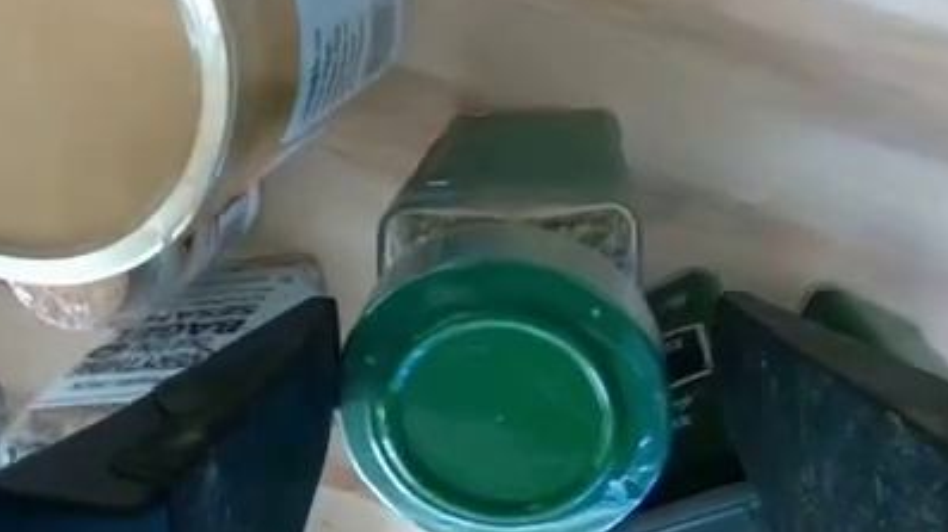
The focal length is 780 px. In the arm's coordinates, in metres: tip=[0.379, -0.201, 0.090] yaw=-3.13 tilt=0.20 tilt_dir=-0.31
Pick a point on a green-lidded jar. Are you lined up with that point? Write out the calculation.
Green-lidded jar: pixel (505, 390)
Where the gripper would land: (533, 327)
Gap right in the image ~ -0.002 m
Gap up in the image ~ 0.001 m
Image right, in the arm's axes = (cos(yaw), sin(yaw)) = (cos(-3.13), sin(-3.13)) = (-1.000, -0.012)
Image up, in the arm's axes = (-sin(yaw), cos(yaw)) = (0.012, -1.000)
Move = gap right * image right + gap up * image up = -0.002 * (-1.000, -0.012) + 0.001 * (0.012, -1.000) = (0.002, -0.001) m
Goal = tip + move = (0.379, -0.201) + (0.002, -0.001) = (0.381, -0.202) m
Length of the move = sqrt(0.002**2 + (-0.001)**2) = 0.002 m
Lined up (within 0.02 m)? 0.002 < 0.02, so yes
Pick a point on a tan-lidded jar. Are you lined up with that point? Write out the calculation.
Tan-lidded jar: pixel (5, 41)
Where the gripper would land: (533, 327)
Gap right in the image ~ -0.062 m
Gap up in the image ~ 0.042 m
Image right, in the arm's axes = (cos(yaw), sin(yaw)) = (cos(-3.13), sin(-3.13)) = (-1.000, -0.012)
Image up, in the arm's axes = (-sin(yaw), cos(yaw)) = (0.012, -1.000)
Move = gap right * image right + gap up * image up = -0.062 * (-1.000, -0.012) + 0.042 * (0.012, -1.000) = (0.063, -0.041) m
Goal = tip + move = (0.379, -0.201) + (0.063, -0.041) = (0.442, -0.242) m
Length of the move = sqrt(0.063**2 + (-0.041)**2) = 0.075 m
Lined up (within 0.02 m)? 0.075 >= 0.02, so no
